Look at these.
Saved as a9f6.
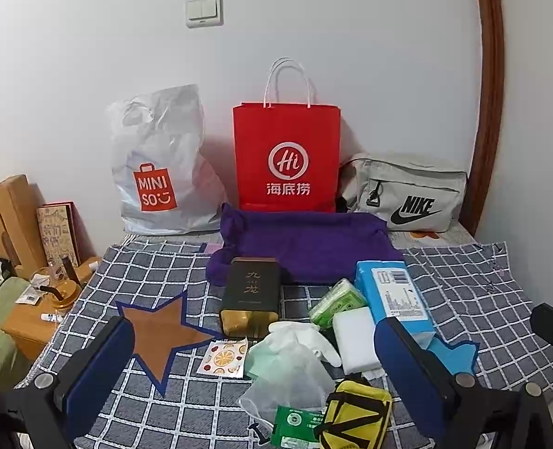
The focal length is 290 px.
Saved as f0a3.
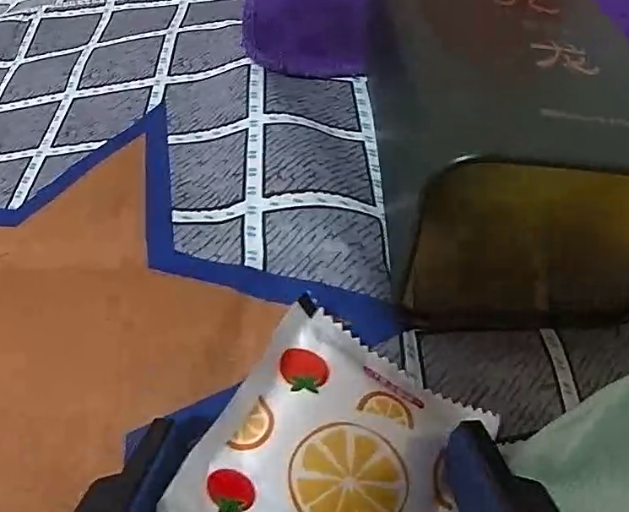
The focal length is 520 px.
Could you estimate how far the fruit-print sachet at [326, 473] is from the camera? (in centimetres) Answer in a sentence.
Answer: It's 10.4 cm away.
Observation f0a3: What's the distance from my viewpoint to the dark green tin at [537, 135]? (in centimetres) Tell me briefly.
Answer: Roughly 9.3 cm from the viewpoint.
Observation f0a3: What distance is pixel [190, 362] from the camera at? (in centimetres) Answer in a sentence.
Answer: It's about 12.8 cm away.
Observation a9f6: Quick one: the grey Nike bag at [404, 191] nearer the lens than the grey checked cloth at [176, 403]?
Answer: no
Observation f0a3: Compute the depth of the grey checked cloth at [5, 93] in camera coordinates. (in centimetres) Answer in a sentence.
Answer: The camera is 20.5 cm from the grey checked cloth at [5, 93].
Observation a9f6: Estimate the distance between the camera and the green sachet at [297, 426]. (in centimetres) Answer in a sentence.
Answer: The green sachet at [297, 426] sits about 26.2 cm away.
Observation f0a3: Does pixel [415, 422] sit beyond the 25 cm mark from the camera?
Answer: no
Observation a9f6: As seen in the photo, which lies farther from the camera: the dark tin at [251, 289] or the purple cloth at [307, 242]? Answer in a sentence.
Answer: My answer is the purple cloth.
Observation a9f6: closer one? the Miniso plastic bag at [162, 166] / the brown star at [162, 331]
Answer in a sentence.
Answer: The brown star sits closer.
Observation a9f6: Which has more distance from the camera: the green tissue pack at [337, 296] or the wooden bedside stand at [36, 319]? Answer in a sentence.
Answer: The wooden bedside stand, it's more distant.
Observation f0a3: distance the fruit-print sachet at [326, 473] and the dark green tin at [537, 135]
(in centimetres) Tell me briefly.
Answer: 8.2 cm
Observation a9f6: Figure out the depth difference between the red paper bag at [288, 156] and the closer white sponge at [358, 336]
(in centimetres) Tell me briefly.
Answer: Close to 27.7 cm.
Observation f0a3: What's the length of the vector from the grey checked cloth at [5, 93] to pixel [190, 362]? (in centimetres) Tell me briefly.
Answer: About 17.4 cm, straight-line.
